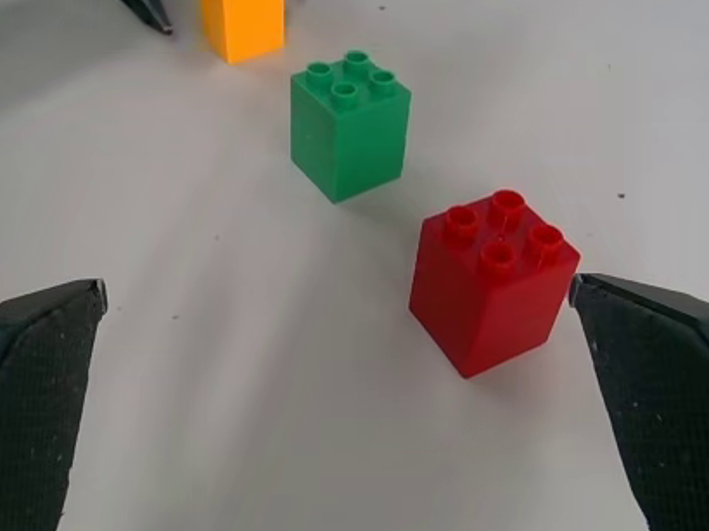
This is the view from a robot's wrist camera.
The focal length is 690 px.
The estimated depth of pixel (90,505) from the camera is 0.164 m.
In the comparison between pixel (211,530) and pixel (393,329), the closer to the camera is pixel (211,530).
Between pixel (536,473) and pixel (383,85), the object deeper in the scene is pixel (383,85).
Looking through the camera, the red cube at (491,279) is about 0.174 m away.
A string stretched from pixel (90,505) to the red cube at (491,279) would measure 0.113 m.
Pixel (127,270) has a depth from the camera of 0.218 m.
The direct distance between pixel (536,473) and pixel (393,329) works out to 0.057 m.
